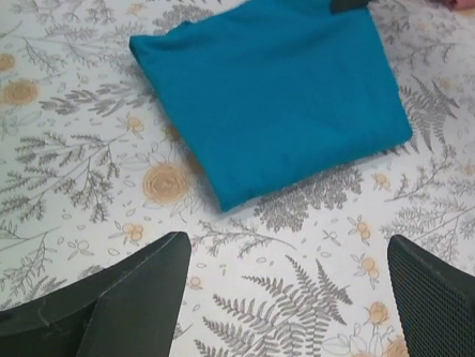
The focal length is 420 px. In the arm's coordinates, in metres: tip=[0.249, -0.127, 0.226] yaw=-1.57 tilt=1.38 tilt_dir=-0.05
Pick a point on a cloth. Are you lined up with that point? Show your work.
Cloth: at (277, 88)
Where the gripper would land if lowered vertically: (221, 338)
Offset right in the image ~ 0.033 m
Offset up in the image ~ 0.231 m
Image right, in the arm's axes = (cos(yaw), sin(yaw)) = (cos(-1.57), sin(-1.57)) = (0.001, -1.000)
Image up, in the arm's axes = (-sin(yaw), cos(yaw)) = (1.000, 0.001)
Move = offset right * image right + offset up * image up = 0.033 * (0.001, -1.000) + 0.231 * (1.000, 0.001) = (0.231, -0.033) m
Target = tip + move = (0.249, -0.127) + (0.231, -0.033) = (0.480, -0.160) m
Distance to move = sqrt(0.231**2 + (-0.033)**2) = 0.233 m
Lined up (within 0.02 m)? 0.233 >= 0.02, so no
